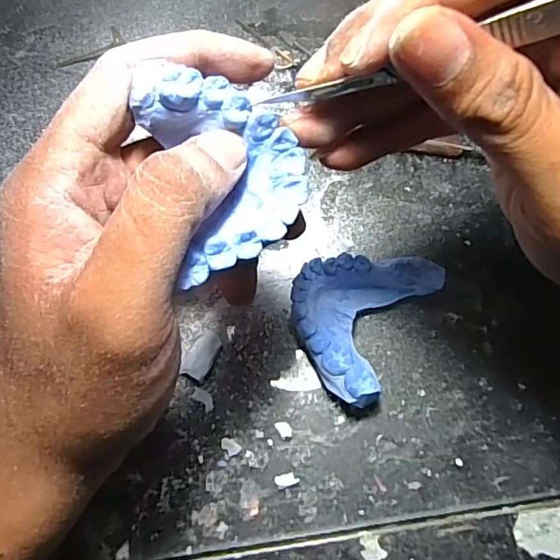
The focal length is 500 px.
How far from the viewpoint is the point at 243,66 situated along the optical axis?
0.488 feet

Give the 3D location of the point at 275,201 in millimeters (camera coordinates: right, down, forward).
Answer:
(-1, -24, 147)

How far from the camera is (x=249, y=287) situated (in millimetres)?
170

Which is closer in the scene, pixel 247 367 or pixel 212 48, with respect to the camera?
pixel 212 48

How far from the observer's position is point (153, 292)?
12.2 cm

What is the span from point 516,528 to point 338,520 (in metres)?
0.069

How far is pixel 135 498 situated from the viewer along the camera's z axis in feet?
0.727

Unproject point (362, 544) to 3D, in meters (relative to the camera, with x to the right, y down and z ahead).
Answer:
(0.031, 0.100, 0.218)

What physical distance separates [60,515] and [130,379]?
5.5 cm

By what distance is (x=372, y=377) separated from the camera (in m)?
0.217

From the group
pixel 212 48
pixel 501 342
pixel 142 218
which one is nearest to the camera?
pixel 142 218

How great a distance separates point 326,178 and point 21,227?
172mm

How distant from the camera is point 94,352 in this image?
0.121 metres

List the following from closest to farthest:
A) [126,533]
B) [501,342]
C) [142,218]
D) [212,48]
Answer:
1. [142,218]
2. [212,48]
3. [126,533]
4. [501,342]

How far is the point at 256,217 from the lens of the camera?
0.145 m

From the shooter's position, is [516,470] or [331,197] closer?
[516,470]

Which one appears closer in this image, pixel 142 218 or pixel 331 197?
pixel 142 218

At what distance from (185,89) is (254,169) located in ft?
0.105

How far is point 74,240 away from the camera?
135mm

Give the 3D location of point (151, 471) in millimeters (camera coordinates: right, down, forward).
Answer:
(-54, 77, 224)

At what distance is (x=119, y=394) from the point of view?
5.10 inches

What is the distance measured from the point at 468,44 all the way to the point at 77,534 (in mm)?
226

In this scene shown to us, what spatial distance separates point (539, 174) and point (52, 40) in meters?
0.316
